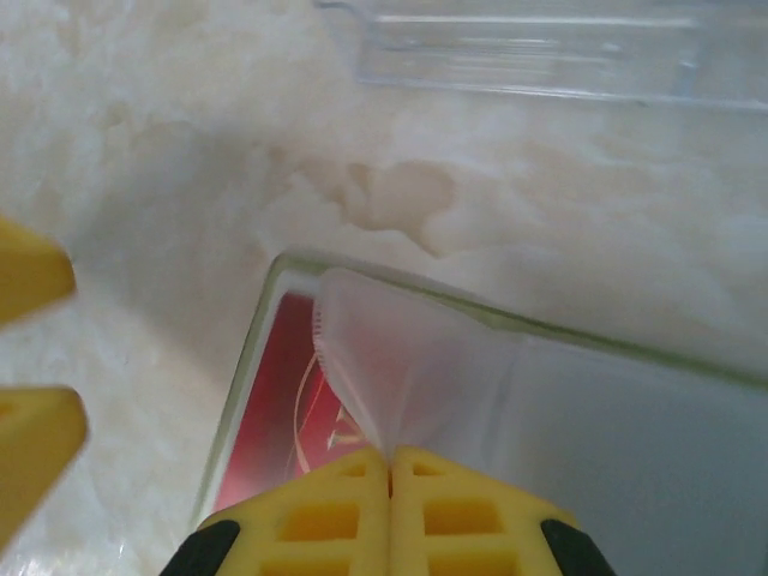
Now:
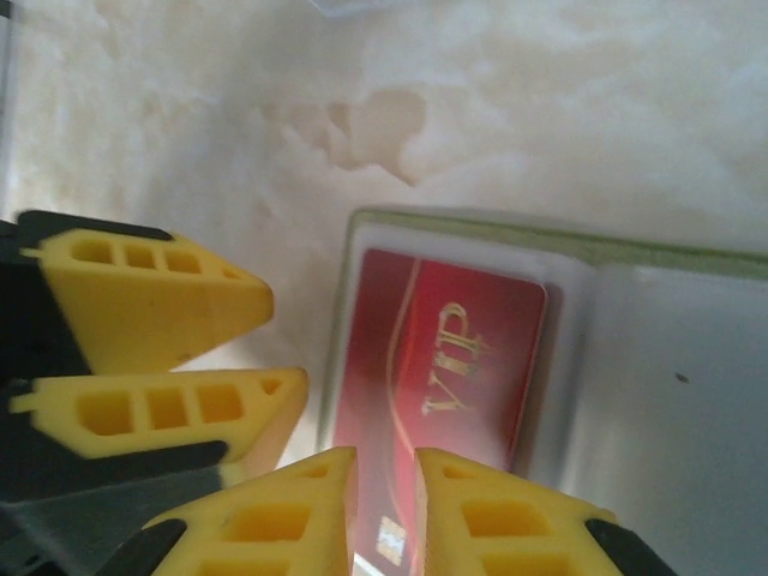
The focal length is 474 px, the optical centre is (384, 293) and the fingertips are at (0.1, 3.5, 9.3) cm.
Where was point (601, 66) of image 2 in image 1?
[627, 189]
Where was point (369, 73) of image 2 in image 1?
[398, 143]
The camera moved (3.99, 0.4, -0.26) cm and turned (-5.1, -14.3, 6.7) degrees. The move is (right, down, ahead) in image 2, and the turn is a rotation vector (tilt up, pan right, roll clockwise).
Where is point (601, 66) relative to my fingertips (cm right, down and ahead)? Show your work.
Match in image 1: (627, 189)
Lens distortion: small
Corrected for the turn = (627, 189) rotated by (5.1, 14.3, -6.7) degrees = (792, 78)
Disparity in x = 792 - 601 = 191 px
Pixels from centre = 792 - 384 = 408 px
Depth = (focal length * move right - pixels from centre * move ahead) / disparity = (474 * 3.99 - 408 * (-0.26)) / 191 = (1891.26 - (-106.08)) / 191 = 1997.34 / 191 = 10.5 cm
Right of the camera = (x - centre x) * depth / focal length = (601 - 384) * 10.5 / 474 = 4.8 cm
Down from the camera = (y - centre y) * depth / focal length = (66 - 293) * 10.5 / 474 = -5.0 cm
From the fingertips = (right, down, depth) - fingertips = (4.8, -5.0, 10.5) - (0.1, 3.5, 9.3) = (4.7, -8.5, 1.2) cm
Between the fingers? no
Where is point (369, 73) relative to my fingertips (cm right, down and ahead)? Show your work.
Match in image 1: (398, 143)
Lens distortion: small
Corrected for the turn = (398, 143) rotated by (5.1, 14.3, -6.7) degrees = (500, 81)
Disparity in x = 500 - 369 = 131 px
Pixels from centre = 500 - 384 = 116 px
Depth = (focal length * move right - pixels from centre * move ahead) / disparity = (474 * 3.99 - 116 * (-0.26)) / 131 = (1891.26 - (-30.16)) / 131 = 1921.42 / 131 = 14.7 cm
Right of the camera = (x - centre x) * depth / focal length = (369 - 384) * 14.7 / 474 = -0.5 cm
Down from the camera = (y - centre y) * depth / focal length = (73 - 293) * 14.7 / 474 = -6.8 cm
From the fingertips = (right, down, depth) - fingertips = (-0.5, -6.8, 14.7) - (0.1, 3.5, 9.3) = (-0.6, -10.3, 5.4) cm
Between the fingers? no
